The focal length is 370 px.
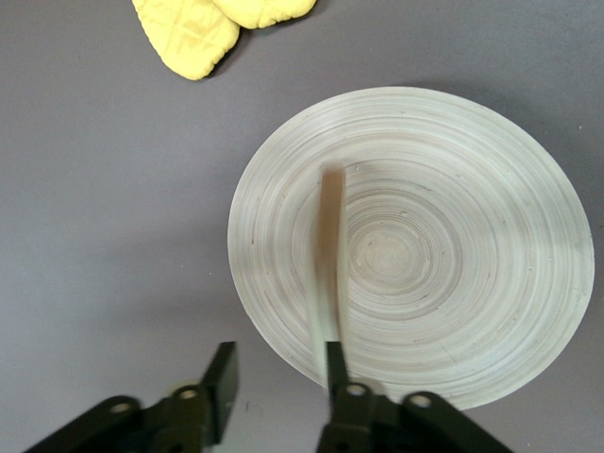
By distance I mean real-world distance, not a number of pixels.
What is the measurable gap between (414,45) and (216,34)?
0.544ft

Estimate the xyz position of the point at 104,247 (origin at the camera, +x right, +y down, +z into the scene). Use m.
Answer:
(-0.258, 0.025, 0.468)

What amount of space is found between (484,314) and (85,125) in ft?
1.49

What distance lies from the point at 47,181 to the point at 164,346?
263 millimetres

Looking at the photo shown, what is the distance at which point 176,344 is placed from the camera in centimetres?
48.7

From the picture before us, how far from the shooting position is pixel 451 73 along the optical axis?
0.28 meters

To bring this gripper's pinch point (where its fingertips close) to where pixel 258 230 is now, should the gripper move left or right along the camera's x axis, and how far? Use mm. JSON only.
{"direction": "left", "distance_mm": 33}

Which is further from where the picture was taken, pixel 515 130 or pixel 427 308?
pixel 427 308

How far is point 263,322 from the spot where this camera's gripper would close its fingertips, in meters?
0.22

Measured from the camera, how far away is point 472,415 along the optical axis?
0.38 metres

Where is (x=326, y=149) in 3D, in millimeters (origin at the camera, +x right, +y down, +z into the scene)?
(18, -65, 305)

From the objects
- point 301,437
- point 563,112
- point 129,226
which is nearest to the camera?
point 563,112

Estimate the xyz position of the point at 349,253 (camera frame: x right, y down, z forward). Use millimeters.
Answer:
(43, 24, 345)

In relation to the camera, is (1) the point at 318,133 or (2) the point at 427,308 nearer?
(1) the point at 318,133

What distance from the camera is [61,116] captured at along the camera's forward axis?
418mm

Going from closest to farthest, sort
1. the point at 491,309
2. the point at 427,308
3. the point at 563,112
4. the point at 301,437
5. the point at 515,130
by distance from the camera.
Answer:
the point at 515,130, the point at 563,112, the point at 491,309, the point at 427,308, the point at 301,437

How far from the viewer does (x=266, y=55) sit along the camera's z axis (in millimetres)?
324

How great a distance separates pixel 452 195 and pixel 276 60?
0.19 metres

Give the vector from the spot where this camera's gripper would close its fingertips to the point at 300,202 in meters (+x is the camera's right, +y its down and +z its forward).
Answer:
(0.007, -0.083, 0.172)

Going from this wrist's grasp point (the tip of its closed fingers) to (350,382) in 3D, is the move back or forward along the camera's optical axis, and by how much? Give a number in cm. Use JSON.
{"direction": "back", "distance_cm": 4.1}

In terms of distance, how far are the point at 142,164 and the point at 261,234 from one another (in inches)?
6.57

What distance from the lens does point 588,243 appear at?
25.5 centimetres

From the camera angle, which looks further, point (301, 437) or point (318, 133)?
point (301, 437)

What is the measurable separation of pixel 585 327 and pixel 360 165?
0.799 feet

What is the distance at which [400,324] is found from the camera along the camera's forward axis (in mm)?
338

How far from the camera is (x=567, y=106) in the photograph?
0.27m

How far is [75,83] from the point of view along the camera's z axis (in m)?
0.40
